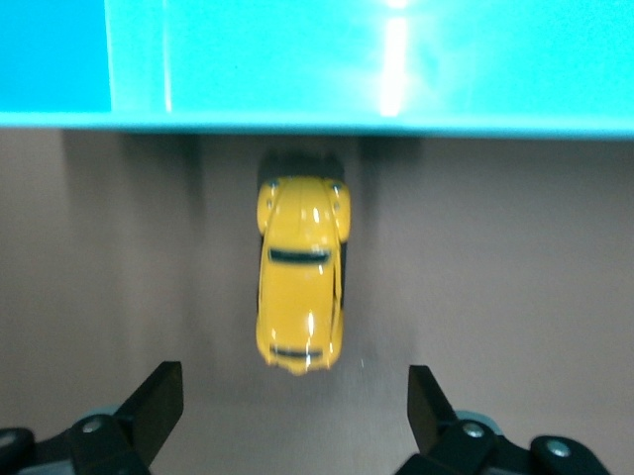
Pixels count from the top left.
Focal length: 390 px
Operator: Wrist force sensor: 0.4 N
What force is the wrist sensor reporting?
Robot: 0.4 N
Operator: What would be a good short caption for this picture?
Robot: Toy car below a robot gripper
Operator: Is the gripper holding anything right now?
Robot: No, its jaws are empty
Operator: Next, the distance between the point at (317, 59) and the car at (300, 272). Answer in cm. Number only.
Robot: 11.4
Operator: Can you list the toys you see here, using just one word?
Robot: car
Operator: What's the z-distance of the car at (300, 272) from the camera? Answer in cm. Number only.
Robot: 18.4
